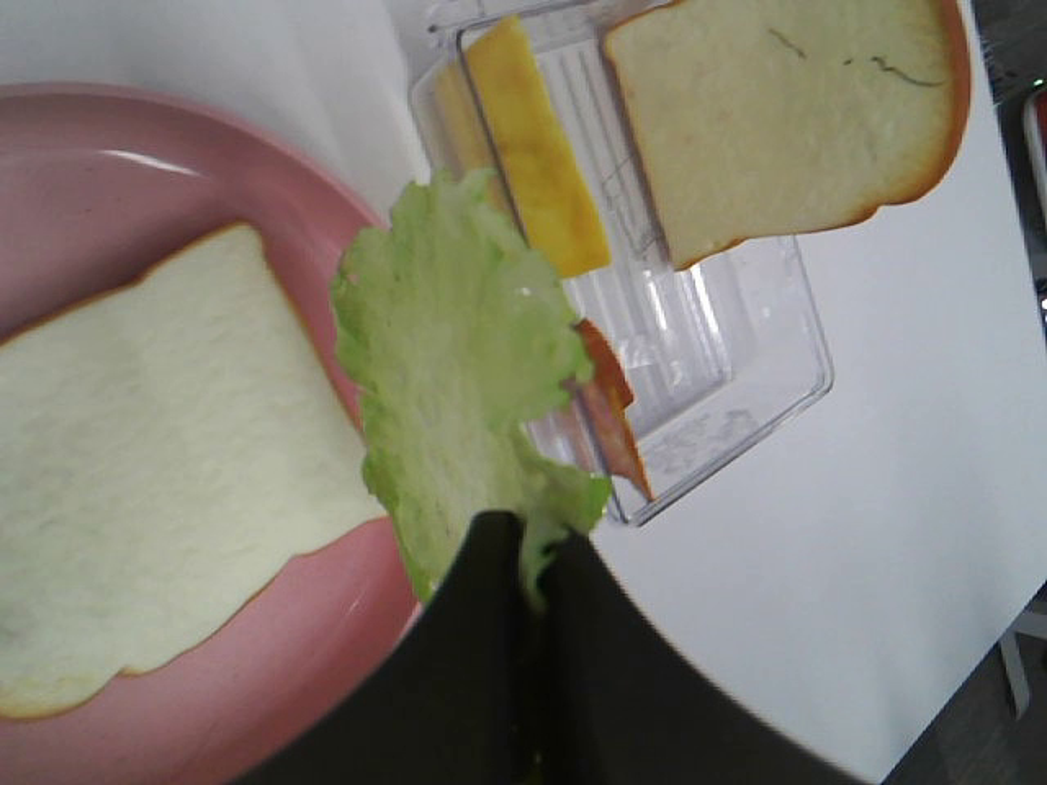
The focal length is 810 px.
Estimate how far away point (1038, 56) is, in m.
1.638
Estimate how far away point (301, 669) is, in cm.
27.2
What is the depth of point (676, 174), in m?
0.352
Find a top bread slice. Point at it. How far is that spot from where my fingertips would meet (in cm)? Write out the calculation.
Where the fingertips would meet: pixel (519, 568), depth ≈ 12.1 cm
Top bread slice: pixel (787, 115), depth ≈ 30.6 cm
Ahead = object depth - fingertip depth = 30.6 - 12.1 = 18.5 cm
Right of the fingertips ≈ 10.1 cm
Down from the fingertips ≈ -12.3 cm
Straight-line distance = √(ahead² + right² + down²) = √(18.5² + 10.1² + (-12.3)²) = 24.4 cm
